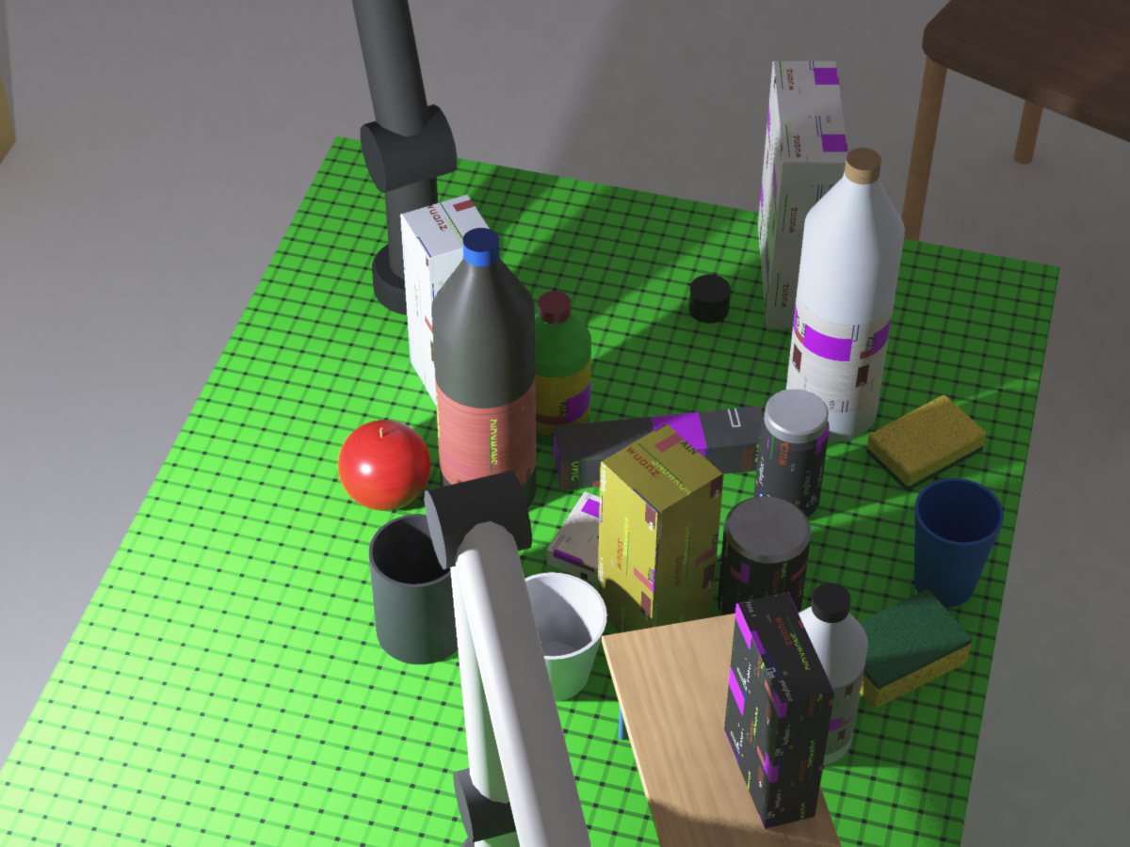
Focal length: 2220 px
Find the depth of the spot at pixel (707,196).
3.25 metres
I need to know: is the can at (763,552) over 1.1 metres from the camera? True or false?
true
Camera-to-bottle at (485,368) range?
1.87 metres
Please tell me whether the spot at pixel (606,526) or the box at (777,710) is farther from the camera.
the spot at pixel (606,526)
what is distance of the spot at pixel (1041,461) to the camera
2.90 metres
